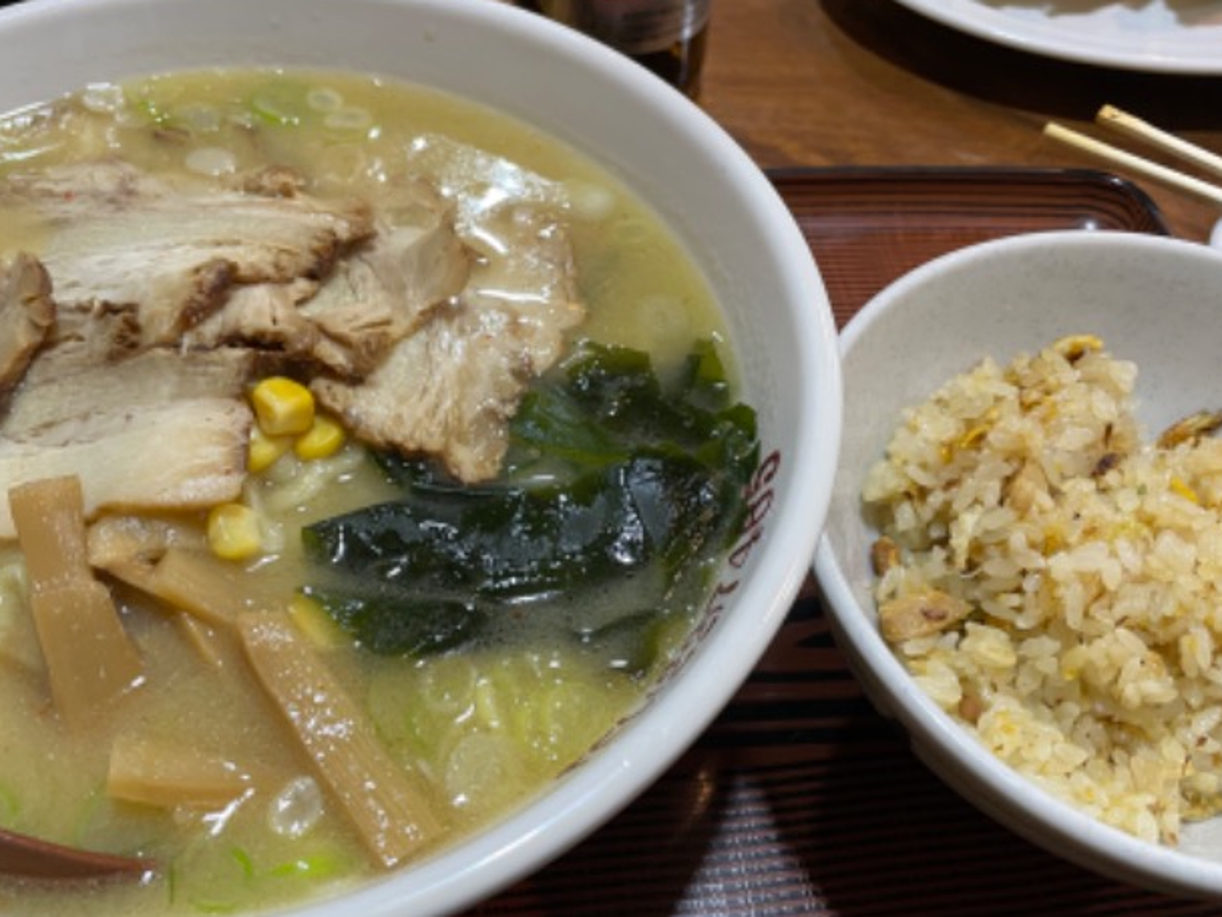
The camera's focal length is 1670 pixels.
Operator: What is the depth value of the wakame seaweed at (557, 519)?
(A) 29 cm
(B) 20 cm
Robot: A
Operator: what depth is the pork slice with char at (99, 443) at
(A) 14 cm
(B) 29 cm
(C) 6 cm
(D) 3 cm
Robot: B
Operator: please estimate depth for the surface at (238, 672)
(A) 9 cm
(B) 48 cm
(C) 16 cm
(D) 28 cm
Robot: D
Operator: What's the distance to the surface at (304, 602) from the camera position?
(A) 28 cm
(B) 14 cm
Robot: A
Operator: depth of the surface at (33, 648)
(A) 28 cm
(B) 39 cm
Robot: A
